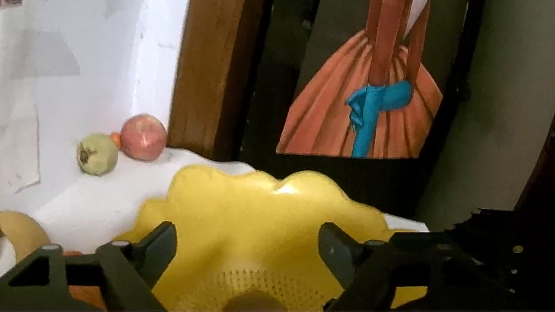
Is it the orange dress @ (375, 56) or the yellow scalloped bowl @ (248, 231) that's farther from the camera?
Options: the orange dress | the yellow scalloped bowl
the orange dress
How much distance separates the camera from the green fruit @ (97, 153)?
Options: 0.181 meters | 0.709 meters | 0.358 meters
0.358 meters
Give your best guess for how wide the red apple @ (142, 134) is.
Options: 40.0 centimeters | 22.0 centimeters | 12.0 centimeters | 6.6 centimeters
6.6 centimeters
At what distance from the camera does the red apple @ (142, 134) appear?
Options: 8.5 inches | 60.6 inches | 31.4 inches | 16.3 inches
16.3 inches
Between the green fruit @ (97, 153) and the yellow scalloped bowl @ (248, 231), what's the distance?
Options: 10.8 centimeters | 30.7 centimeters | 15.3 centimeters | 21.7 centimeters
21.7 centimeters
